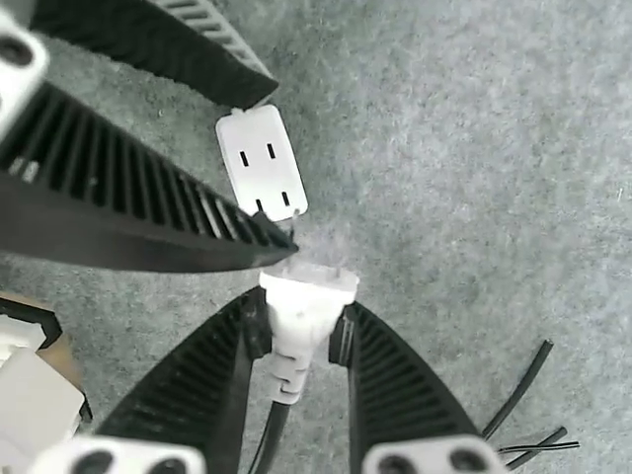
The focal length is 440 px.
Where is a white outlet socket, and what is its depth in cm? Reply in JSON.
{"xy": [262, 163], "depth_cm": 19.3}
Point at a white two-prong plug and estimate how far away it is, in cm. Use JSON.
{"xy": [297, 320], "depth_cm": 11.3}
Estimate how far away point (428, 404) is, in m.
0.08
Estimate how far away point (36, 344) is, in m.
0.22
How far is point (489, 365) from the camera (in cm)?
27.6
